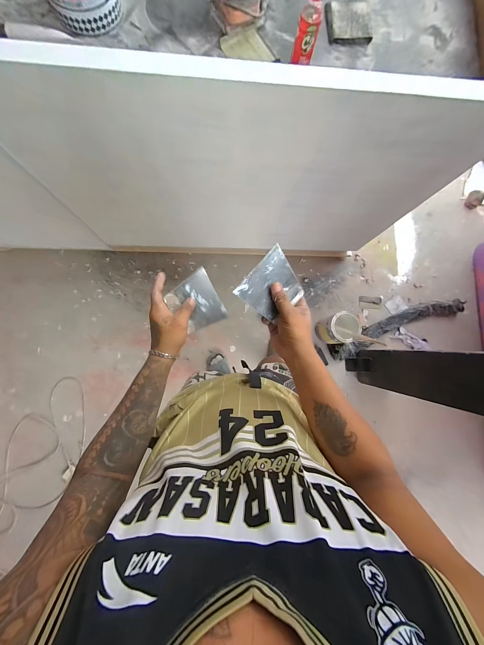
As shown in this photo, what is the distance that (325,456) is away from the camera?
1.282ft

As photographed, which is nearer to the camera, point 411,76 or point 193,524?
point 193,524

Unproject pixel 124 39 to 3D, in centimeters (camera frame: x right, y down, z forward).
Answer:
(-30.5, -73.3, 61.5)

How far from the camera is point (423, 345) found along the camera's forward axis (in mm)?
1666

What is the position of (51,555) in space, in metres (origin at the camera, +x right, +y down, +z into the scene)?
(-0.177, 0.216, 0.220)

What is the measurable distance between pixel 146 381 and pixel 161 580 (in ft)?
0.87

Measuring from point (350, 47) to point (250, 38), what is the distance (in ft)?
0.94

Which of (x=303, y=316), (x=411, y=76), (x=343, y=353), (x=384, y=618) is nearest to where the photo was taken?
(x=384, y=618)

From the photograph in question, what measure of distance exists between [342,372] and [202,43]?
1.59m

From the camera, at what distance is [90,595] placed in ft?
0.55

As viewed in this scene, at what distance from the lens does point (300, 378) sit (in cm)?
40.2

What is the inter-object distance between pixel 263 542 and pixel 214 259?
143.6 centimetres

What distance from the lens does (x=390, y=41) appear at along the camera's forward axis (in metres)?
0.70

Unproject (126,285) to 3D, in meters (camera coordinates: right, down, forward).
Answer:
(-0.702, -0.226, 1.444)

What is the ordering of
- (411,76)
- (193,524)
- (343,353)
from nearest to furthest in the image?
1. (193,524)
2. (411,76)
3. (343,353)

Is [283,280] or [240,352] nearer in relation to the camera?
[283,280]

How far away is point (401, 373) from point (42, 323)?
2023mm

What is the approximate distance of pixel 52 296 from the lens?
1438 millimetres

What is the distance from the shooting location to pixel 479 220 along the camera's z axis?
199.7 centimetres

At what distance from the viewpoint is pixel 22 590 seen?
0.18m

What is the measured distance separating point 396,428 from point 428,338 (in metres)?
0.68

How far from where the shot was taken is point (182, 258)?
150.8cm

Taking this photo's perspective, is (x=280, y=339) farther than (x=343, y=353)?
No
